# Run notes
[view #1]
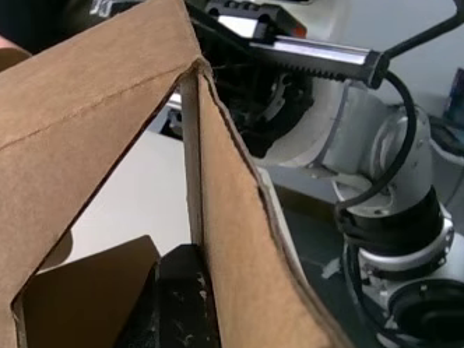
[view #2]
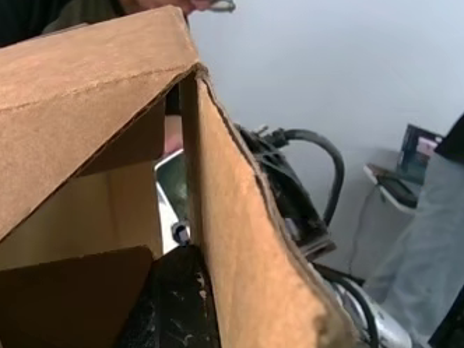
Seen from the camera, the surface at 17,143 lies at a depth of 7.0 cm.
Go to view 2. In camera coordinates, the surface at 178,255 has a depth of 8.5 cm.
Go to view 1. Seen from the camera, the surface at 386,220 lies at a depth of 35.4 cm.
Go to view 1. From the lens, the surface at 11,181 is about 7.1 cm away.
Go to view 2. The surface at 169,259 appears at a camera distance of 8.3 cm.
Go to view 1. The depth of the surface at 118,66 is 8.6 cm.
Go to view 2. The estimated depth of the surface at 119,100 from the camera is 7.2 cm.
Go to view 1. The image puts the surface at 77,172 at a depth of 7.1 cm.
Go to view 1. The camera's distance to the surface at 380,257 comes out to 37.6 cm.
